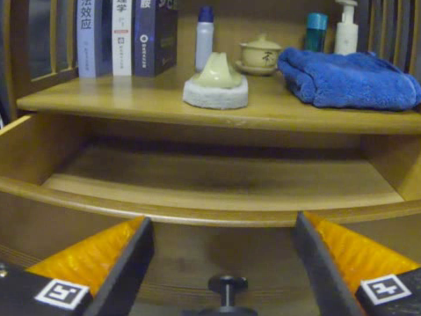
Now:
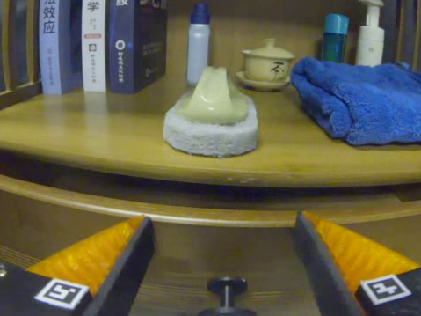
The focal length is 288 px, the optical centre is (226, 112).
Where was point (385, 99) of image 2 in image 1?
[341, 73]
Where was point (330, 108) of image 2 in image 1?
[300, 81]
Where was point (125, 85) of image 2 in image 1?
[147, 70]
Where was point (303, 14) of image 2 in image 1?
[290, 14]
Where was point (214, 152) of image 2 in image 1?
[218, 106]
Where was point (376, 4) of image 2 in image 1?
[351, 4]
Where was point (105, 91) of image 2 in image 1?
[130, 75]
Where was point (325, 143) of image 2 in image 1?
[298, 105]
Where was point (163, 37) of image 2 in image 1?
[175, 33]
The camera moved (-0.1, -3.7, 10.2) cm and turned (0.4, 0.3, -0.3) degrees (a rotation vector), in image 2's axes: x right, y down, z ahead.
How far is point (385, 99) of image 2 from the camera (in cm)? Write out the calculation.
Match in image 1: (341, 73)
Lens distortion: too large to triangulate
Depth by eye ≈ 22.1 cm
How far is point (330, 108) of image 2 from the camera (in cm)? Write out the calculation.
Match in image 1: (300, 81)
Lens distortion: too large to triangulate
Depth by eye ≈ 24.4 cm
